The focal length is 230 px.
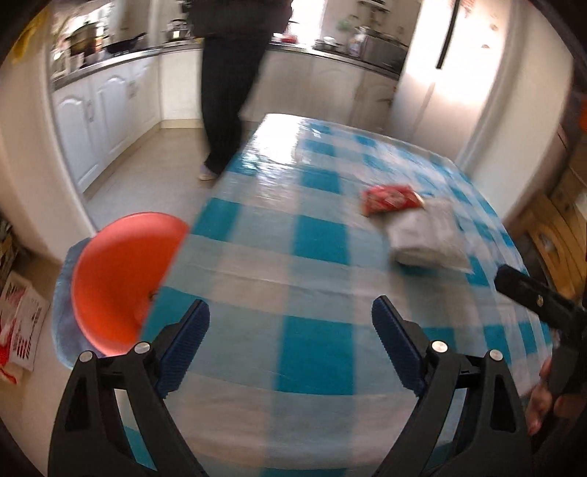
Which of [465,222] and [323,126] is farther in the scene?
[323,126]

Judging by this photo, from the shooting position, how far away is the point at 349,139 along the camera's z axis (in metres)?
0.432

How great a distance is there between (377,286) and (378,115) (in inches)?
73.30

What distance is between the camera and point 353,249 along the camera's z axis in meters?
0.215

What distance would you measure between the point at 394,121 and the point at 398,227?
1.321 meters

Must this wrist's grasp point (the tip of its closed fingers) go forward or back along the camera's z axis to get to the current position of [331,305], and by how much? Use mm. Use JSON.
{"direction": "forward", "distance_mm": 39}

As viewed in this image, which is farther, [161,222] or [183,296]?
[161,222]

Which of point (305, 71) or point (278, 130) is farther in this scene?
point (305, 71)

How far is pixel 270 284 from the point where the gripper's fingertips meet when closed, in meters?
0.046

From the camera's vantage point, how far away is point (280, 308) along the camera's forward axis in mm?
161

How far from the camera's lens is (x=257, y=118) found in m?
1.621

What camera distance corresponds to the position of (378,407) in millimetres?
116

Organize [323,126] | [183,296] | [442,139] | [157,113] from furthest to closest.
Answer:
1. [157,113]
2. [442,139]
3. [323,126]
4. [183,296]

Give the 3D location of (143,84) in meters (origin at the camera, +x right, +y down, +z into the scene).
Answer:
(-1.074, -1.137, 1.075)

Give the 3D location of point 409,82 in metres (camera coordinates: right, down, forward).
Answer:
(0.705, -0.935, 0.946)

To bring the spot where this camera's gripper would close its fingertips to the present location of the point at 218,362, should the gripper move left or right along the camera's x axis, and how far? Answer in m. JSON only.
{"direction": "left", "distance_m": 0.046}

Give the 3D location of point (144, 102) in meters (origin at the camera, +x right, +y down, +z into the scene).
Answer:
(-1.098, -1.030, 1.182)

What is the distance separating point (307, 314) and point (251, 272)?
0.182ft

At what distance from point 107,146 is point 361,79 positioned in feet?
6.065

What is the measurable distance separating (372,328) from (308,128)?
1.347ft

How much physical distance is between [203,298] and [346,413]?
131mm

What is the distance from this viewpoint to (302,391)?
12.1cm

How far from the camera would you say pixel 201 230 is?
197 mm

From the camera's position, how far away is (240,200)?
0.772 feet

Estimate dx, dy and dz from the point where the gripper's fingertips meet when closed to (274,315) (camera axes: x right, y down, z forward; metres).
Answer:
(-0.011, 0.020, 0.025)

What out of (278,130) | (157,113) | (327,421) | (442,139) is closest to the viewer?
(327,421)

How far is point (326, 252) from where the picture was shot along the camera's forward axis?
0.207 meters
